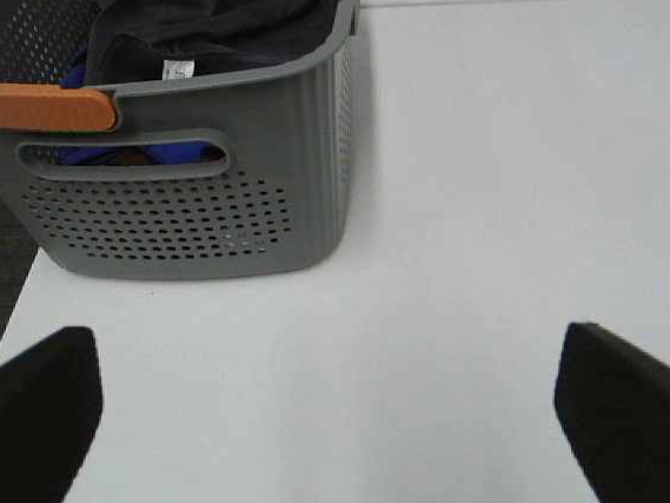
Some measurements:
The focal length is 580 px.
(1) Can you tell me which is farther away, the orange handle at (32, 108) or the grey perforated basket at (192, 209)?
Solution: grey perforated basket
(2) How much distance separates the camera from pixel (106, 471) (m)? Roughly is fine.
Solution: 0.36
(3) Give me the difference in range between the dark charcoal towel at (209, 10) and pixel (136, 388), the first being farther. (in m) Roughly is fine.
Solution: 0.11
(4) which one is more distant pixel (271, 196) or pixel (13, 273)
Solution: pixel (13, 273)
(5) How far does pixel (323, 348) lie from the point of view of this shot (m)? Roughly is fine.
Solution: 0.40
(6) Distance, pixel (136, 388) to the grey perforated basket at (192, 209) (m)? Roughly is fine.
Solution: 0.13
